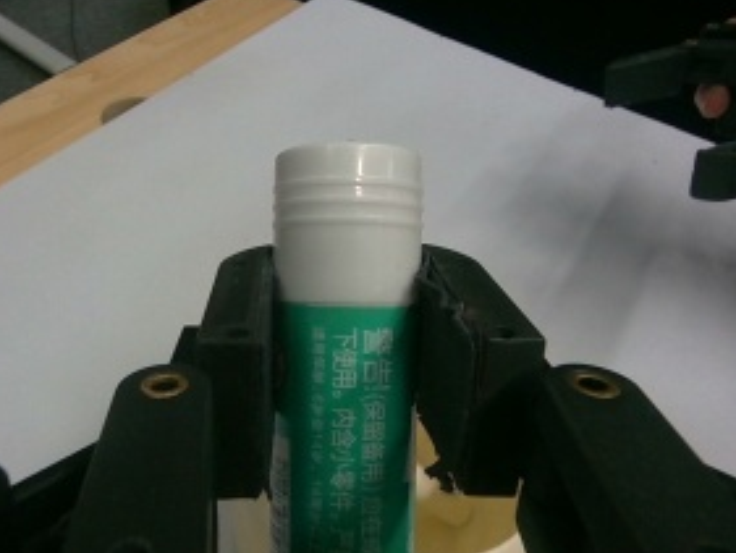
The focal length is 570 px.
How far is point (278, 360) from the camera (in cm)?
8.7
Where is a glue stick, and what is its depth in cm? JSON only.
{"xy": [347, 182], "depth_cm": 8.2}
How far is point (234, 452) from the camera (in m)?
0.072
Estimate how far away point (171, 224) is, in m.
0.342
